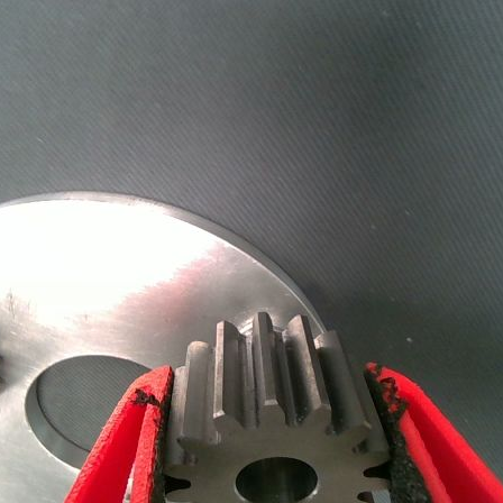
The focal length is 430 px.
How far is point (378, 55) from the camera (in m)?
0.091
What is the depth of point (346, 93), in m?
0.094
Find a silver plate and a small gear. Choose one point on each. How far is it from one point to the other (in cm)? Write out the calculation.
Silver plate: at (66, 275), depth ≈ 10.8 cm
Small gear: at (276, 446), depth ≈ 7.4 cm
Gap across the image ≈ 5.7 cm
Depth gap = 10.8 - 7.4 = 3.4 cm
Straight-line distance = √(gap across the image² + depth gap²) = √(5.7² + 3.4²) = 6.6 cm
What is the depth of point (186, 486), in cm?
8.0
